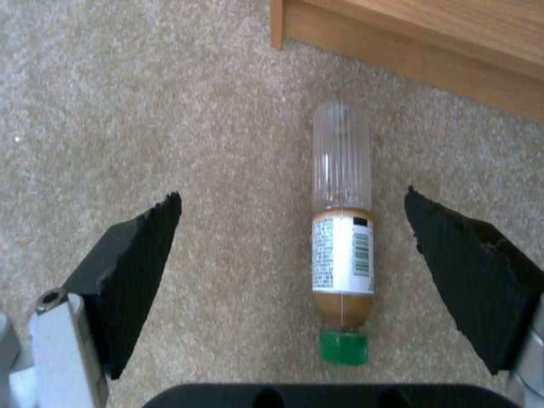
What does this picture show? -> A clear bottle with a white label, a green cap and some brown contents lies on a beige carpet between a gripper's black fingers, near a piece of wooden furniture.
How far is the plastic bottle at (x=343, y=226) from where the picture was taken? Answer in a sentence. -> By my estimate, the plastic bottle at (x=343, y=226) is 22.3 centimetres from the camera.
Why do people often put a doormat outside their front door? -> So that people can wipe dirt and water off their shoes before going inside.
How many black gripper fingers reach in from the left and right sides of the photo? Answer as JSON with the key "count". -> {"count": 2}
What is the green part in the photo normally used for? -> It is a cap, used to close the container and keep what's inside from spilling.
